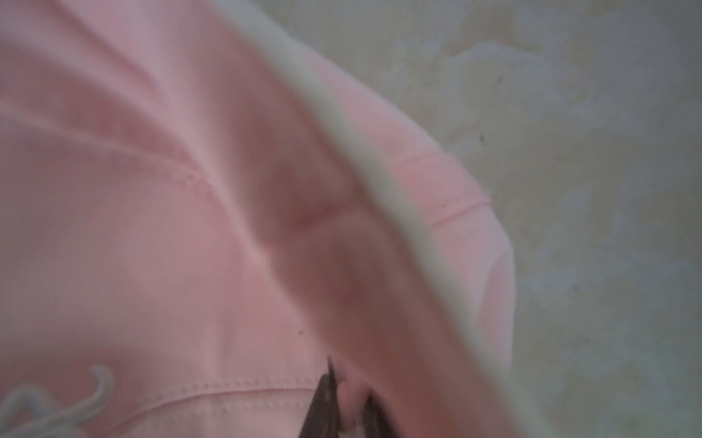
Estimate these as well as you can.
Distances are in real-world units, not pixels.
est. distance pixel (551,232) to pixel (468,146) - 0.04m.
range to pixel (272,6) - 0.09m.
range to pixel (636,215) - 0.08m.
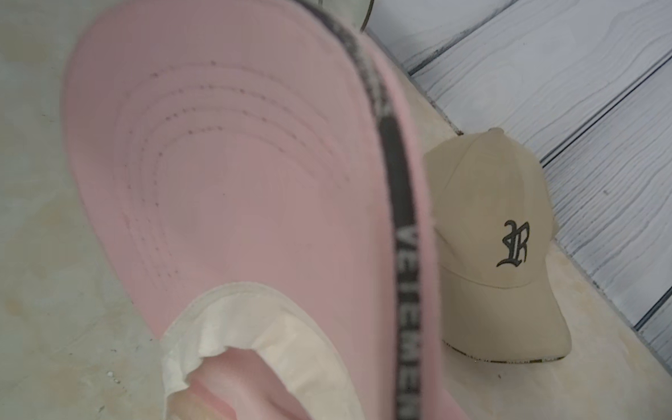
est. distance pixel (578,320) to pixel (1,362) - 0.48m.
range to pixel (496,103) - 0.49m.
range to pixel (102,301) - 0.28m.
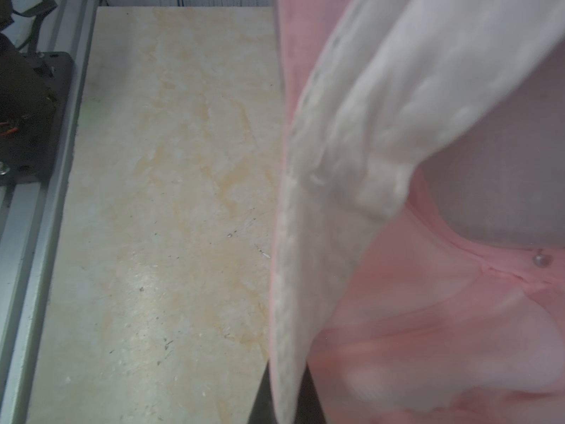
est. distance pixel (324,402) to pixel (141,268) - 0.19m.
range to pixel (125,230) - 0.24m.
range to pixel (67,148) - 0.28m.
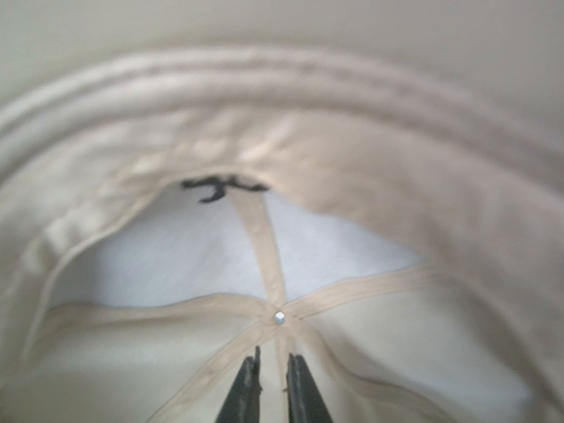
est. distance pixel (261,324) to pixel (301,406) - 0.09m.
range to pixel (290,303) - 0.15m.
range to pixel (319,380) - 0.15m.
